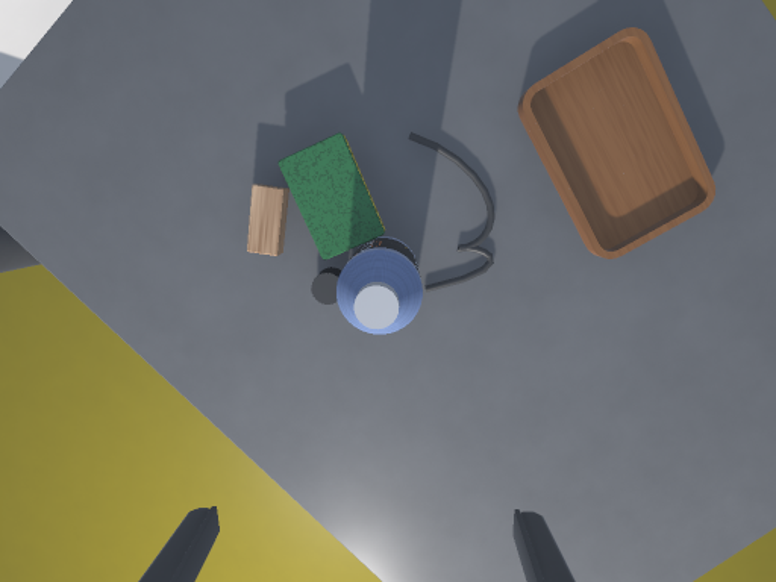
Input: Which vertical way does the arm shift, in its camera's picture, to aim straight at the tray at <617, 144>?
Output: up
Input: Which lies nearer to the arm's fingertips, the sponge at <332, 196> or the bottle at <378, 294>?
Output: the bottle
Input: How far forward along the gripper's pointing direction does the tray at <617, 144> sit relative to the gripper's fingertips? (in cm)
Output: roughly 34.2 centimetres
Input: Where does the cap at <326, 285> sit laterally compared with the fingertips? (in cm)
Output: left 5.9 centimetres
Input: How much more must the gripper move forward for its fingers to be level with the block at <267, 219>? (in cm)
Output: roughly 31.6 centimetres
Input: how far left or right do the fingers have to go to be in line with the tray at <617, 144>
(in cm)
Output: right 20.1 centimetres
